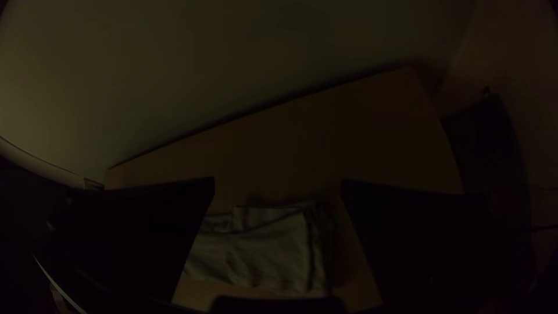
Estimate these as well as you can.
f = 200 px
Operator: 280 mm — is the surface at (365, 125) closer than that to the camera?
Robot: no
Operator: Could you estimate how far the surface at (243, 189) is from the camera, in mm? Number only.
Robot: 419
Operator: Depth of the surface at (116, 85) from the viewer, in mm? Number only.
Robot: 316
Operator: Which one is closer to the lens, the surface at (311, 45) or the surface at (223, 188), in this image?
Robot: surface at (311, 45)
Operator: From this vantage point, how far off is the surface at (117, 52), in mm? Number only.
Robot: 248
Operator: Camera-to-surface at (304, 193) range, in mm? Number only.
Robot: 376
